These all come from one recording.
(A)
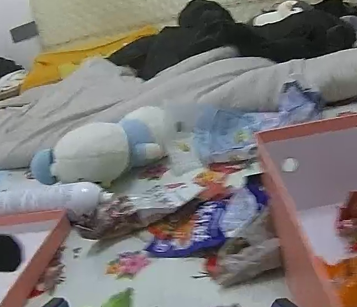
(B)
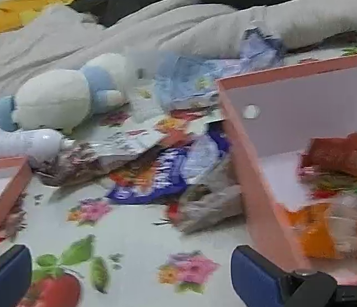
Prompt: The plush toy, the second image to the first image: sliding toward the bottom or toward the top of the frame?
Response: toward the bottom

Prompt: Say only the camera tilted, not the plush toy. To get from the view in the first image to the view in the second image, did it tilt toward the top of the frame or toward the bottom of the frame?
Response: toward the bottom of the frame

